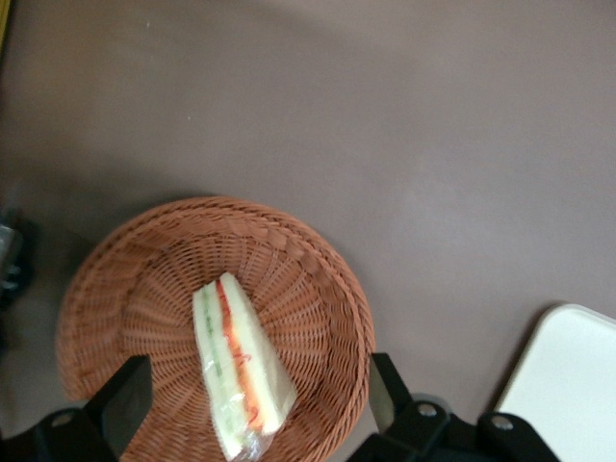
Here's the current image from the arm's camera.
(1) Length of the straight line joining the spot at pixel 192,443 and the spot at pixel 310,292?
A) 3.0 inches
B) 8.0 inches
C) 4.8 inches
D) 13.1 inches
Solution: B
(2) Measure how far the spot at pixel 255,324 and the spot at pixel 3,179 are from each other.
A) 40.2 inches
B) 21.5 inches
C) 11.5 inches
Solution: C
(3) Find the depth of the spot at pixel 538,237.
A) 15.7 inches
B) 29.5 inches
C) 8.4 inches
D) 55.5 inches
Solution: A
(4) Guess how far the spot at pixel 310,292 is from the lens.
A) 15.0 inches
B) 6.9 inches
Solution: A
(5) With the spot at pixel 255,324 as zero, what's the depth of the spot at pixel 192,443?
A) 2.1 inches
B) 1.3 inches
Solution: A
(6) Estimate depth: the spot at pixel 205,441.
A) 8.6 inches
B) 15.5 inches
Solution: B
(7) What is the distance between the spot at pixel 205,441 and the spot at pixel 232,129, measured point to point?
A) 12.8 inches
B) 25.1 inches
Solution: A
